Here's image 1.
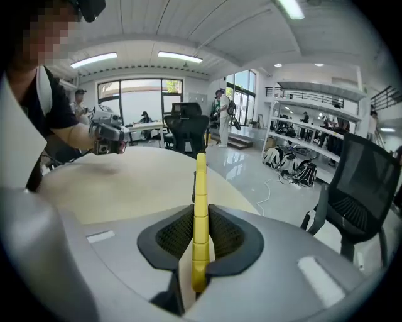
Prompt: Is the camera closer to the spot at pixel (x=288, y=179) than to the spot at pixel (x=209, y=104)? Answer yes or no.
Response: yes

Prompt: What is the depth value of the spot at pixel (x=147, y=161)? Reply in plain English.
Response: Its depth is about 34 cm.

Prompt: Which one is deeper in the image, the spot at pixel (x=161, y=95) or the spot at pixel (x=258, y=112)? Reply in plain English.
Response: I think the spot at pixel (x=258, y=112).

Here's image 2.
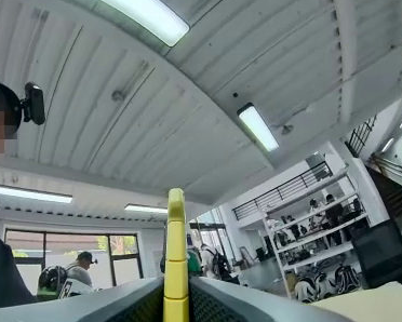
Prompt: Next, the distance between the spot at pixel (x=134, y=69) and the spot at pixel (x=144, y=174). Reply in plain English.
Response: Somewhere around 176 cm.

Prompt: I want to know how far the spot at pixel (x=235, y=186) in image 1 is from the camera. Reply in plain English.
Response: It's roughly 130 cm from the lens.

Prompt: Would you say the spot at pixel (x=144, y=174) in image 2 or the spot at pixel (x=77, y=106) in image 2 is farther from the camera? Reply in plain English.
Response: The spot at pixel (x=144, y=174) in image 2 is the more distant one.

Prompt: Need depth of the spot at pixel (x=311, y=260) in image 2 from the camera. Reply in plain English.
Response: About 235 cm from the camera.

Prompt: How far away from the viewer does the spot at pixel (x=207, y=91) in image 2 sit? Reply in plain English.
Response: 190 cm, roughly.

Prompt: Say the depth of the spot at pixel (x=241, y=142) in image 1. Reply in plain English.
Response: 289 cm or so.

